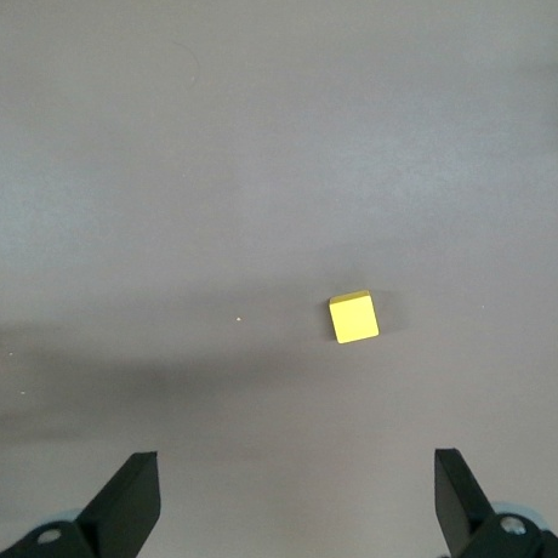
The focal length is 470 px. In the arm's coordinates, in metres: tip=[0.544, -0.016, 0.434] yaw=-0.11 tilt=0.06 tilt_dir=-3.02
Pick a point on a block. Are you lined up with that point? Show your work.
Block: pixel (353, 315)
Spot straight below the gripper: (335, 290)
Error right in the image ≈ 0.023 m
Error up in the image ≈ -0.025 m
Image right, in the arm's axes = (cos(yaw), sin(yaw)) = (cos(-0.11), sin(-0.11)) = (0.994, -0.110)
Image up, in the arm's axes = (-sin(yaw), cos(yaw)) = (0.110, 0.994)
Move = error right * image right + error up * image up = 0.023 * (0.994, -0.110) + (-0.025) * (0.110, 0.994) = (0.020, -0.027) m
Target = tip + move = (0.544, -0.016) + (0.020, -0.027) = (0.564, -0.043) m
Distance to move = sqrt(0.020^2 + (-0.027)^2) = 0.034 m
Lined up (within 0.02 m)? 0.034 >= 0.02, so no
